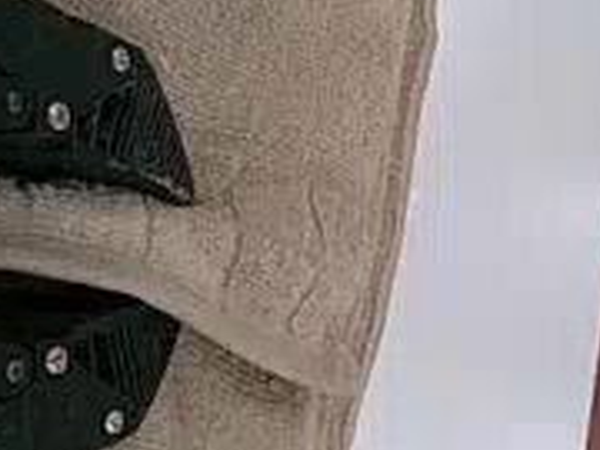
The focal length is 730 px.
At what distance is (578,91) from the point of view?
0.383 m

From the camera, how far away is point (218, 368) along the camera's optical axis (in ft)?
0.764

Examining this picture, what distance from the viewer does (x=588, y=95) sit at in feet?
1.285

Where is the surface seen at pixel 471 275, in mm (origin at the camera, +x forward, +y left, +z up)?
(322, -78, -23)

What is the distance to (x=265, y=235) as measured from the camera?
234 mm

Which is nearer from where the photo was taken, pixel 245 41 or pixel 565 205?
pixel 245 41

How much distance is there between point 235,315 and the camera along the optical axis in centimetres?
22.3

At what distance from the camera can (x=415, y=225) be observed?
0.963ft

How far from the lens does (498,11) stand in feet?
1.081

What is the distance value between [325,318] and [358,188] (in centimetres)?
4.8

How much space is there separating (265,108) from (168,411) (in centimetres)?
9.7

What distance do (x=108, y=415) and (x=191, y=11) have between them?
0.113 meters

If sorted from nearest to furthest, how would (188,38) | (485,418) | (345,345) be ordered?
(188,38), (345,345), (485,418)

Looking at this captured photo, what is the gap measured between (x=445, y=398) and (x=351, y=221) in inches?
4.08

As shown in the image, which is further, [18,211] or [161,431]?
[161,431]

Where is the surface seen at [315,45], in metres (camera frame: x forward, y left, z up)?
(0.245, -0.006, 0.060)

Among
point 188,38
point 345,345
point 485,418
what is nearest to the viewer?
point 188,38

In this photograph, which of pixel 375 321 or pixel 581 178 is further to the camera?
pixel 581 178

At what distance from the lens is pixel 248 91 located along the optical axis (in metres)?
0.232

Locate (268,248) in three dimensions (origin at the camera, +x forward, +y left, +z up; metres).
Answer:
(0.234, 0.009, -0.007)

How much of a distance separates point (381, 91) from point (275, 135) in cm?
5.0

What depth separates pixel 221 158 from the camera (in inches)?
8.93

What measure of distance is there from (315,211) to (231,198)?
0.033 m
